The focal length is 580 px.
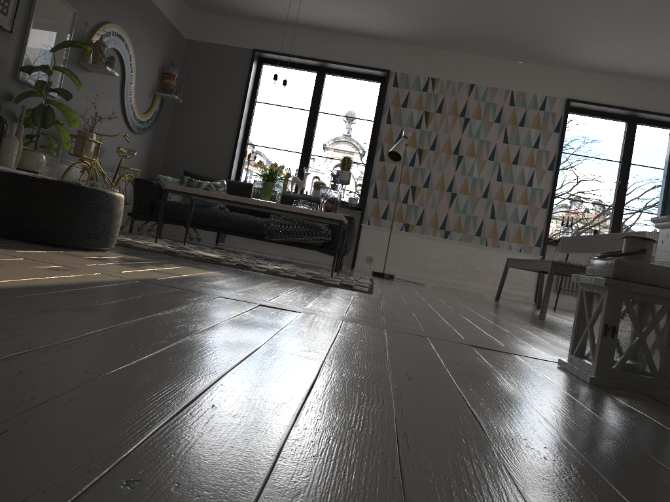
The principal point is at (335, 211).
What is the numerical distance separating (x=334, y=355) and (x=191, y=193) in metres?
3.35

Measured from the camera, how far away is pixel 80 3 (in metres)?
5.21

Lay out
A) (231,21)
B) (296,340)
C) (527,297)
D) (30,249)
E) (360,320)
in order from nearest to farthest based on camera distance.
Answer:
(296,340)
(360,320)
(30,249)
(527,297)
(231,21)

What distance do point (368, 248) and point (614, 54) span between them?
3.66 m

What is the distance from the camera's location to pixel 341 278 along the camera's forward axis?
449cm

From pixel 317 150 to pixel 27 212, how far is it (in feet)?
119

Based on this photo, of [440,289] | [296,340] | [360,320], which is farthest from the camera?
[440,289]

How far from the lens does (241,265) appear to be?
3869 mm

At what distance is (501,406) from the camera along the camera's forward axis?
122 centimetres

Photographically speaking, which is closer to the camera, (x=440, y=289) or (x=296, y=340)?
(x=296, y=340)

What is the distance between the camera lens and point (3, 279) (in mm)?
1672

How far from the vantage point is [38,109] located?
4490 mm

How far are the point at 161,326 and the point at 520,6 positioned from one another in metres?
5.58

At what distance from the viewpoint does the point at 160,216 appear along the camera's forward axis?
4.58 m

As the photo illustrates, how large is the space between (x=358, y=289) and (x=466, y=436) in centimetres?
281

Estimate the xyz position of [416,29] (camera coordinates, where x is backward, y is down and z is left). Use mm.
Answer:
(-6985, -2195, -983)

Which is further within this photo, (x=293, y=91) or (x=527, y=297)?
(x=293, y=91)

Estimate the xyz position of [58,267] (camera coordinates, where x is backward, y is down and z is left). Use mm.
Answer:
(-2168, 211, 1035)

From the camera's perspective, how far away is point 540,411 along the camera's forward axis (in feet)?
4.10

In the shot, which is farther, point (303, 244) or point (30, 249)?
point (303, 244)

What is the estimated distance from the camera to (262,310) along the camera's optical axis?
205cm

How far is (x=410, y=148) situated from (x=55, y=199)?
5.16m

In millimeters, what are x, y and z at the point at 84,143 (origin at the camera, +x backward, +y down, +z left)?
(-5219, -614, 2256)
